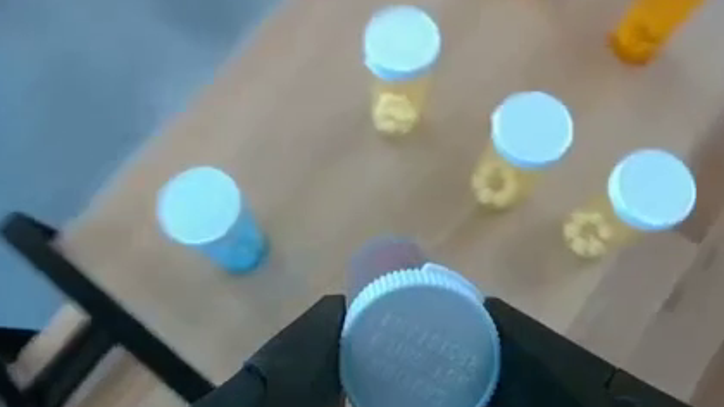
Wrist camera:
Prompt: Counting objects from the left edge of the photo, would the pale yellow medicine bottle at (531, 119) be counted before the light blue-white cap at (650, 185)?
Response: Yes.

Prompt: To keep a tool well away from the light blue-white cap at (650, 185), on which side of the pale yellow medicine bottle at (531, 119) should it wait, right or left in the image?
Response: Left.

Prompt: If a banner gradually covered the image from the bottom up, which of the light blue-white cap at (650, 185) or the pale yellow medicine bottle at (531, 119) would be hidden first?
Response: The light blue-white cap.

Prompt: Scrolling through this picture from its lower end, which of the pale yellow medicine bottle at (531, 119) or the light blue-white cap at (650, 185) do you come across first?
Response: The light blue-white cap.

